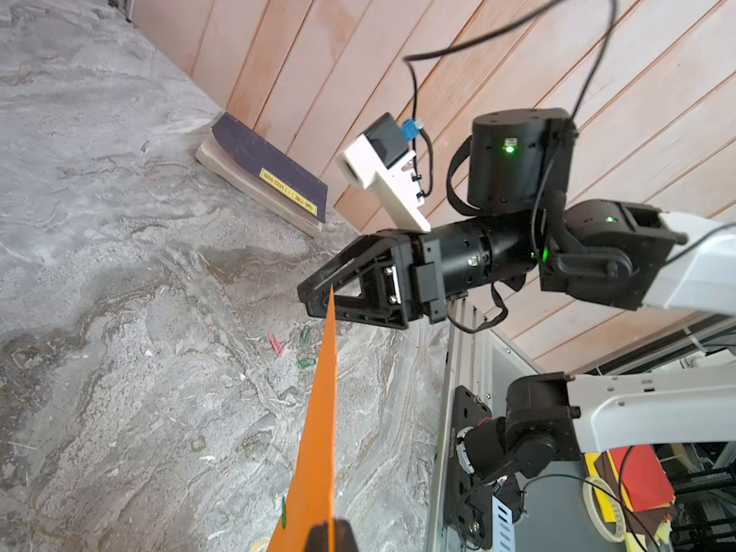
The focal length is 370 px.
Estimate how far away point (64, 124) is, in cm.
38.0
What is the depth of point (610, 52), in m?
0.46
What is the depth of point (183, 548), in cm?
26.5
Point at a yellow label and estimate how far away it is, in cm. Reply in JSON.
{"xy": [267, 177], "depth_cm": 49.6}
